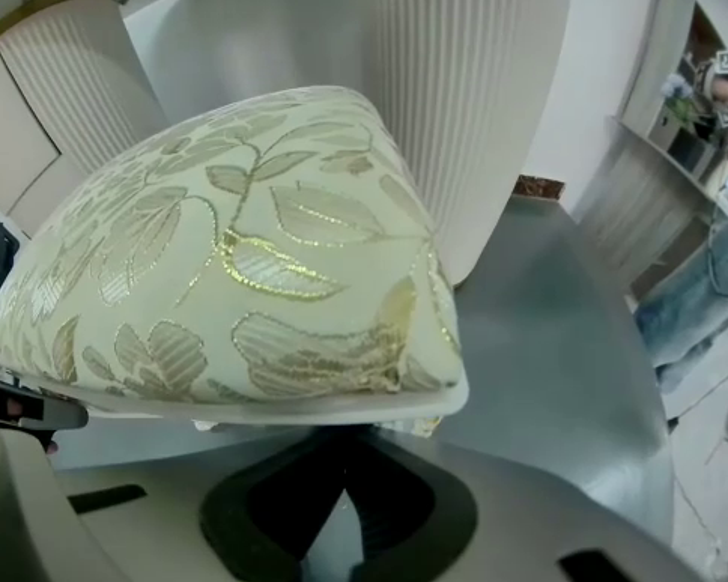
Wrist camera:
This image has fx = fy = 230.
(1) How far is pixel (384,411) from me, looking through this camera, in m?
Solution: 0.071 metres
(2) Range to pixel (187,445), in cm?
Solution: 32.1 centimetres
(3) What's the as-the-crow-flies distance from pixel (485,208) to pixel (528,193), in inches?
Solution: 27.0 inches
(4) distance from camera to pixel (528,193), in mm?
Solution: 787 millimetres
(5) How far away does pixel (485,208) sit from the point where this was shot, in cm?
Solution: 35.0 centimetres
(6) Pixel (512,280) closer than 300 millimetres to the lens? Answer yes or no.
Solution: no
